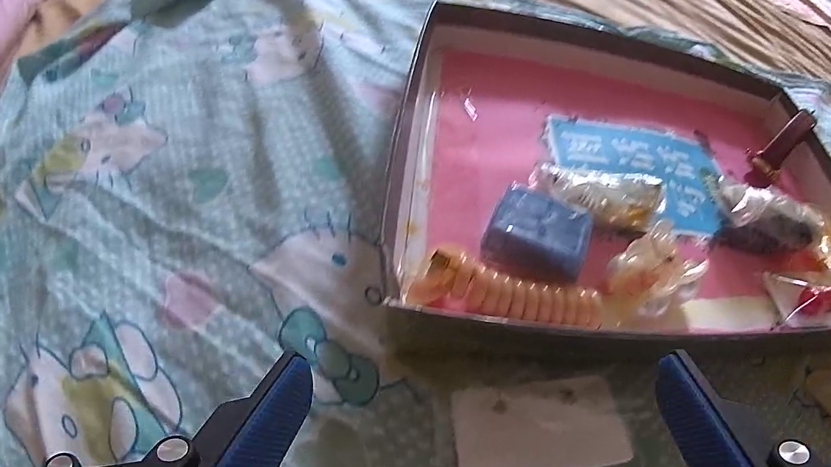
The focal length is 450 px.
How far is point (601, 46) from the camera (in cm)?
29.7
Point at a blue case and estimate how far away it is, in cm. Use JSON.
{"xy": [537, 240], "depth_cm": 18.1}
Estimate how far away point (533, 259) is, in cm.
18.3
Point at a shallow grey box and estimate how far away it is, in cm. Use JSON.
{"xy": [637, 340], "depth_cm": 15.2}
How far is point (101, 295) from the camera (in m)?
0.151
